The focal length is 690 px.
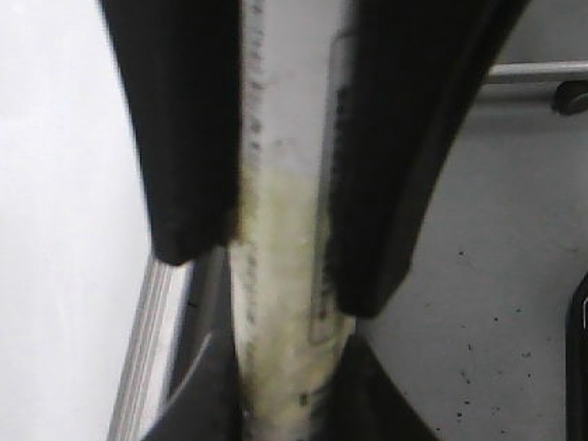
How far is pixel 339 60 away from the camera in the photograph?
0.066 metres

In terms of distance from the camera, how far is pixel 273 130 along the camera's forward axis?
71 millimetres

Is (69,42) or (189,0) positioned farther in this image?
(69,42)

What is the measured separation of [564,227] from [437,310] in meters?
0.247

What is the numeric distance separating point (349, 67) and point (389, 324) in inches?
43.96

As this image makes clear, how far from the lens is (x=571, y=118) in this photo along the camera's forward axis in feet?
3.904

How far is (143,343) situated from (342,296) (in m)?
0.214

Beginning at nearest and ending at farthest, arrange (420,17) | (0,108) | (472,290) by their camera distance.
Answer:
(420,17) < (0,108) < (472,290)

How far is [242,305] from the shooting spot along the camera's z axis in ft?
0.286

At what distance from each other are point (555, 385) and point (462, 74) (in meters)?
1.086

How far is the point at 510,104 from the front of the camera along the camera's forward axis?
122.3 cm

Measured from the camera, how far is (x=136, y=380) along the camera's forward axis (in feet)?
0.916

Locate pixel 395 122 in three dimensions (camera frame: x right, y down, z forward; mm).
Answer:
(10, -10, 69)

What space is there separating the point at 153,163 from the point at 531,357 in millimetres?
1091

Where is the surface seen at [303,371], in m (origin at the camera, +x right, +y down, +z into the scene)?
(0.001, 0.019, 0.089)

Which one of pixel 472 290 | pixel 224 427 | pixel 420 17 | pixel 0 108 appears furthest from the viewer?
pixel 472 290

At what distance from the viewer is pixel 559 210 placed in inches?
45.21

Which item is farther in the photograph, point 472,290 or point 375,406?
point 472,290

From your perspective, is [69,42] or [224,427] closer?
[224,427]

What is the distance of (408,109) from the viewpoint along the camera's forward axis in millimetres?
68

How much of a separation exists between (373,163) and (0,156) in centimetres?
23.1

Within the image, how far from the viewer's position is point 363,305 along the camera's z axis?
8.5 centimetres

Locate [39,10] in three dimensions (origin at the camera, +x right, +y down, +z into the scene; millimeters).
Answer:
(-106, -88, 285)
